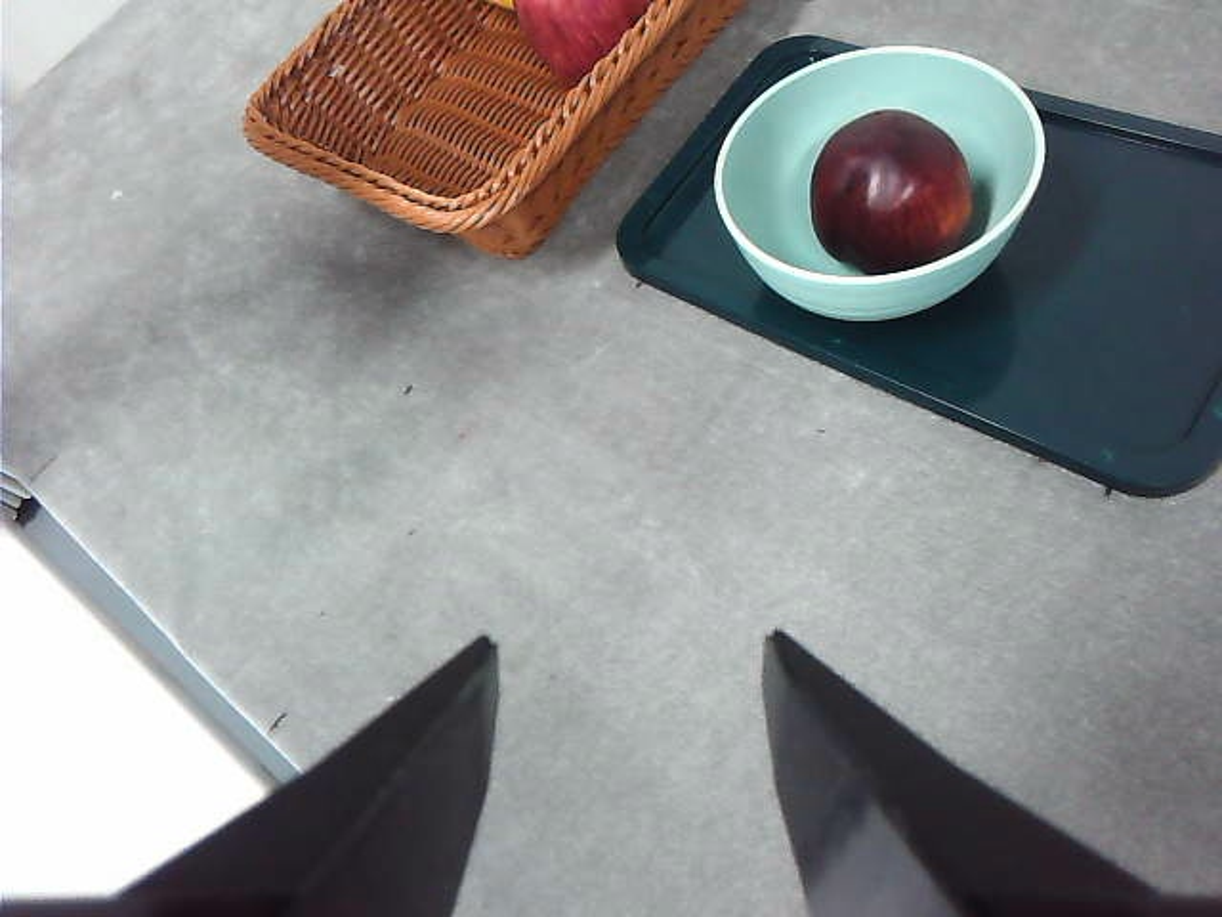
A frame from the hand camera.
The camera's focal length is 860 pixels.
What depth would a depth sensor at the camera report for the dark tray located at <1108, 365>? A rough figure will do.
32 cm
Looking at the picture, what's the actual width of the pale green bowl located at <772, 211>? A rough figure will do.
12 cm
